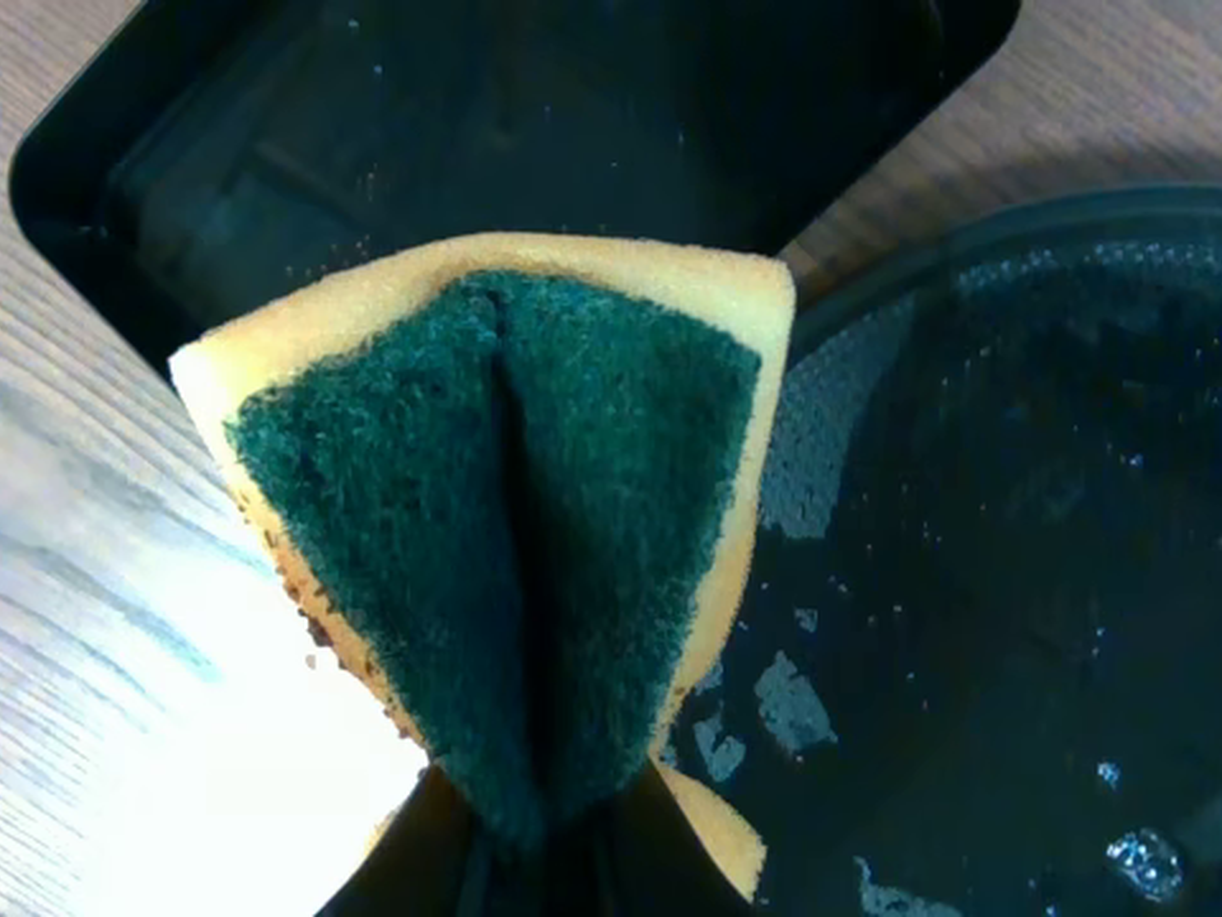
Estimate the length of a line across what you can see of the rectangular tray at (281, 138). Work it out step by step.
True span ≈ 26.9 cm
Edge pixels: (11, 187), (843, 187)
Span in pixels = 843 - 11 = 832 px
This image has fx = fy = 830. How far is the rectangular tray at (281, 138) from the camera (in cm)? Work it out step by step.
Depth = focal length × true span / span in pixels = 830 × 26.9 / 832 = 26.8 cm
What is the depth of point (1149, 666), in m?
0.293
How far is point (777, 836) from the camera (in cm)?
31.1
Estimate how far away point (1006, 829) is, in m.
0.304
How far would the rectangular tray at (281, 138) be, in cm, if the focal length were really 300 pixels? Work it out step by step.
Depth = focal length × true span / span in pixels = 300 × 26.9 / 832 = 9.7 cm
